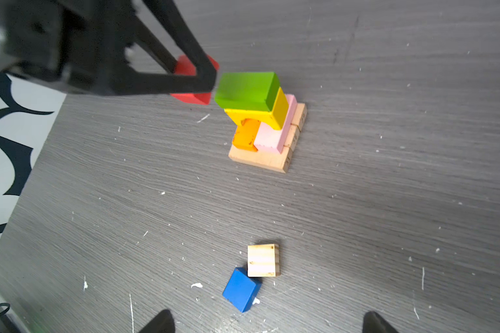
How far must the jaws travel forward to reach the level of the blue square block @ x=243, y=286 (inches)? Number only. 3.8
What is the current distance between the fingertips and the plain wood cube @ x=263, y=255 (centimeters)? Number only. 12.6
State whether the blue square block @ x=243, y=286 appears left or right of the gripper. left
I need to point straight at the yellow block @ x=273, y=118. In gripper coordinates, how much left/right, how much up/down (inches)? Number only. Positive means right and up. (0.3, 2.2)
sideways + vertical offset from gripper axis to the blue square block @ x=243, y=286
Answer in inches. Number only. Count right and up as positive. (-0.9, -3.4)
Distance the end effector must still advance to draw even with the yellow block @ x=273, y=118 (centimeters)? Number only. 16.1
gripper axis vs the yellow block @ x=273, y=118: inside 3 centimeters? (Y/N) N
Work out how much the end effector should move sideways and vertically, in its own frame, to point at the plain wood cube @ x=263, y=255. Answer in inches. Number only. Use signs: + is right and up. (-0.1, -2.4)
